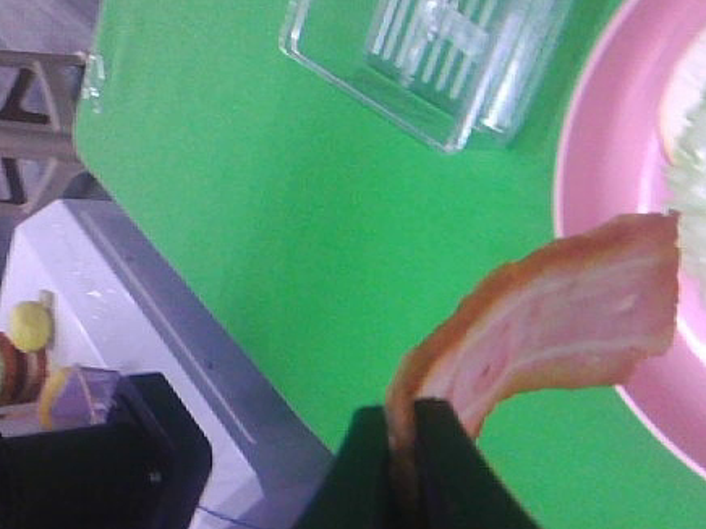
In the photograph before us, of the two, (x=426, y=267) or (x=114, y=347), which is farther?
(x=114, y=347)

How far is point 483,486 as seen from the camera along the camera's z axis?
91mm

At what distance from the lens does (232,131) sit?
554 millimetres

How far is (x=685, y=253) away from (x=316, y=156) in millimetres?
252

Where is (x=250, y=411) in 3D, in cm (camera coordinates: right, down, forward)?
(-14.6, 21.0, 116.4)

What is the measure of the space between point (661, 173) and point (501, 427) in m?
0.148

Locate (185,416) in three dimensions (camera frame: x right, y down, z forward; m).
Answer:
(-0.113, 0.103, 0.559)

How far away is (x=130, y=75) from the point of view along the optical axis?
2.159ft

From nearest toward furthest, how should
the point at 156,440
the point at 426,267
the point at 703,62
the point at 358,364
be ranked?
the point at 703,62
the point at 426,267
the point at 358,364
the point at 156,440

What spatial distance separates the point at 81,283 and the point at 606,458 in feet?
3.622

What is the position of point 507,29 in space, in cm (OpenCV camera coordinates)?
(7.4, -11.2, 38.2)

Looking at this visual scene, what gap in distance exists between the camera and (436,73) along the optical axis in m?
0.414

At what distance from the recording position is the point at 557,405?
36.4cm

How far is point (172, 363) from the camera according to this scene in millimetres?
1201

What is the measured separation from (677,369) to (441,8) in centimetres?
21.5

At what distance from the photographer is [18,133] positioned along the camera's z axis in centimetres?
222.3

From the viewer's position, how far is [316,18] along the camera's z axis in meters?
0.474

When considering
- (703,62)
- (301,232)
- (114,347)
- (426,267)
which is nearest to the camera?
(703,62)

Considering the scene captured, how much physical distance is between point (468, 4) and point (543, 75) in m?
0.061

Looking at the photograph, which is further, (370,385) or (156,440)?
(156,440)

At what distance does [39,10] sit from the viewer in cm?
283.0

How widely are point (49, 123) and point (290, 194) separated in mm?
2088

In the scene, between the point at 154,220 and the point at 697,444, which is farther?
the point at 154,220
